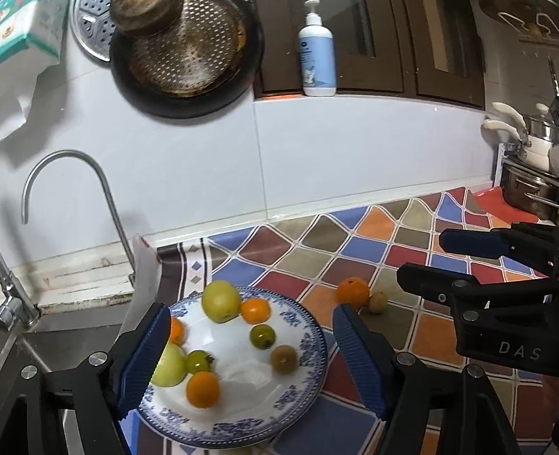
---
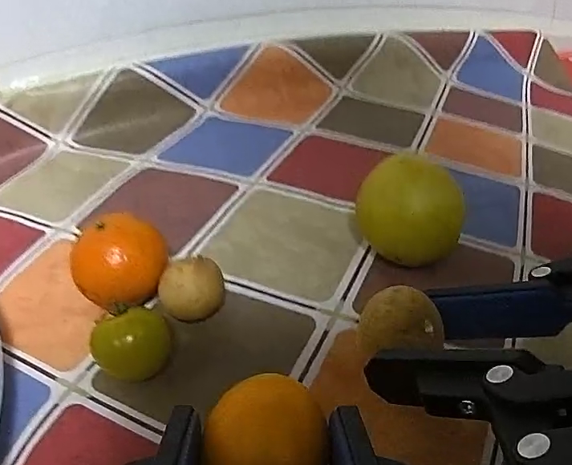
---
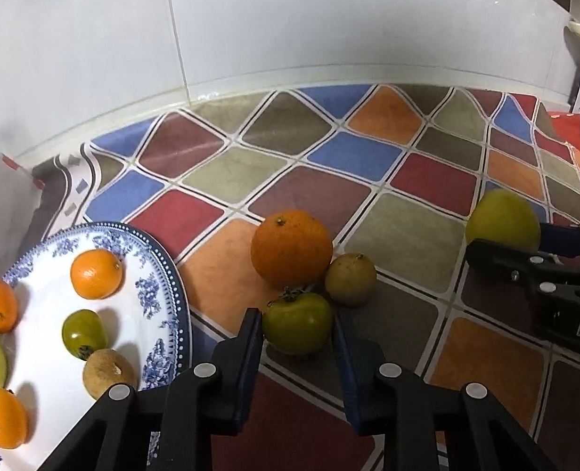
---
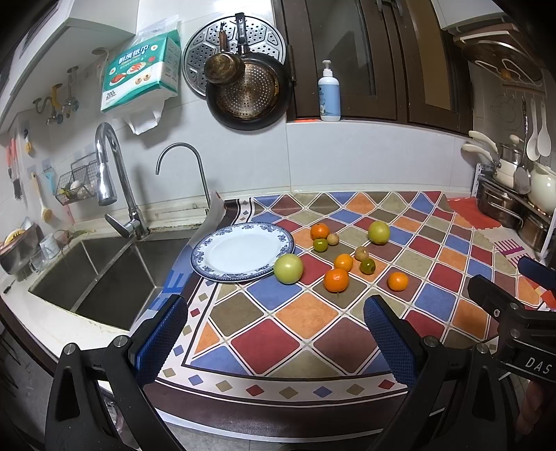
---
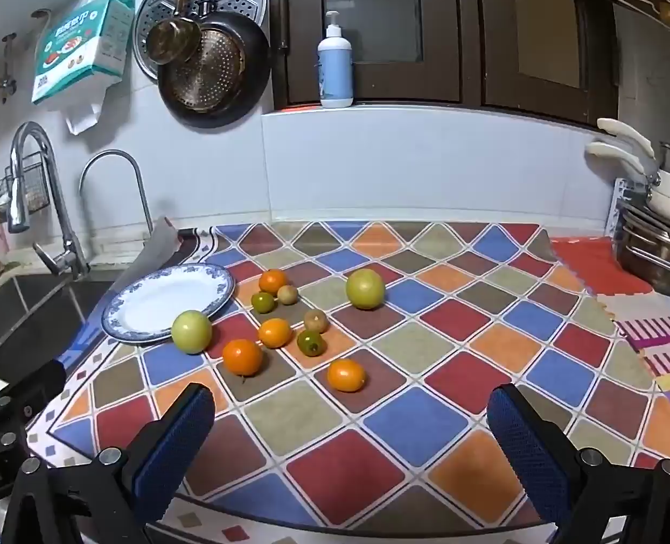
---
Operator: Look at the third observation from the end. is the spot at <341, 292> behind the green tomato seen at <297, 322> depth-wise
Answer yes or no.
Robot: Yes
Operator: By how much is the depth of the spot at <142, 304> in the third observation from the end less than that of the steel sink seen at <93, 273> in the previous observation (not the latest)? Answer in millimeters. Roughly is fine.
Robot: 309 mm
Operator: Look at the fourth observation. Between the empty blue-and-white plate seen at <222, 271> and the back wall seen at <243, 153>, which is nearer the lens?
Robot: The empty blue-and-white plate
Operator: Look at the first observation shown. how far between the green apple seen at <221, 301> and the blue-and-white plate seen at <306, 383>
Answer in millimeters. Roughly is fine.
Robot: 135 mm
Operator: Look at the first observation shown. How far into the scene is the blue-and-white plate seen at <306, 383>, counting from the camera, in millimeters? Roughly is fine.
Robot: 214 mm
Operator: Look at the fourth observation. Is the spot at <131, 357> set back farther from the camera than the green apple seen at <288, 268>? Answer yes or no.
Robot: No
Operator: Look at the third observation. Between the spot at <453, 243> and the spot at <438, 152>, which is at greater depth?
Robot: The spot at <438, 152>
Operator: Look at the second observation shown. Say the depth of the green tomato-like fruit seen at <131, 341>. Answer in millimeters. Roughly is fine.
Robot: 165 mm
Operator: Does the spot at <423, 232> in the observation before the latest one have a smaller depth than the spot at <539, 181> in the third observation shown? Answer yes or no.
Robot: No
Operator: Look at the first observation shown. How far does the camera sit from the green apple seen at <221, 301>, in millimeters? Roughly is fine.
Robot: 290 mm
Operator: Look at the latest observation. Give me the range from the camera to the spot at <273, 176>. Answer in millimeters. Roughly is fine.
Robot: 602 mm
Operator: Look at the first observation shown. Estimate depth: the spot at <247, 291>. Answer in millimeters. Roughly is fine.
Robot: 345 mm
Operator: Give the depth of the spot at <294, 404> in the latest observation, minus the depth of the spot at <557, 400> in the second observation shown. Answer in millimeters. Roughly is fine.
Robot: 198 mm
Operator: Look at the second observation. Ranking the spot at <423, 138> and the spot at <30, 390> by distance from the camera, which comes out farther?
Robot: The spot at <423, 138>
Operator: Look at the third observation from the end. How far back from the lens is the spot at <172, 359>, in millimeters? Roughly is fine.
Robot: 118 mm
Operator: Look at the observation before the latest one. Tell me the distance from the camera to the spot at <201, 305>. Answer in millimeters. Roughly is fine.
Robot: 326 mm
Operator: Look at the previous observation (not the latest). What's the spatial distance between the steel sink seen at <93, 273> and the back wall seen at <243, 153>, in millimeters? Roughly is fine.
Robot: 580 mm
